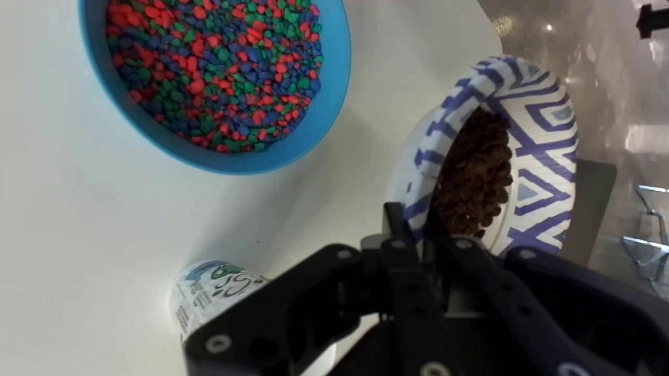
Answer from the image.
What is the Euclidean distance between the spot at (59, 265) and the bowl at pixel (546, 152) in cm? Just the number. 31.2
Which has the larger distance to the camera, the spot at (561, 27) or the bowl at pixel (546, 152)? spot at (561, 27)
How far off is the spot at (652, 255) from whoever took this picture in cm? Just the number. 272.3
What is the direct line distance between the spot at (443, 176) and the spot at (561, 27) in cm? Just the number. 274.8
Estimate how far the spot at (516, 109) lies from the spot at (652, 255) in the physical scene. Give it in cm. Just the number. 334.7
